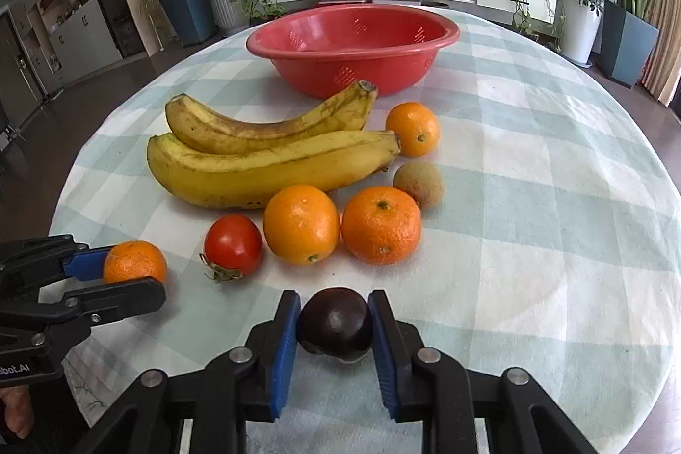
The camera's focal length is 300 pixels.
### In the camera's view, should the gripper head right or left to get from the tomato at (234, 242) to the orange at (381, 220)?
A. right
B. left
A. right

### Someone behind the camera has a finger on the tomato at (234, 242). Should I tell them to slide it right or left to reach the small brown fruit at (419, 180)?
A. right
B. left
A. right

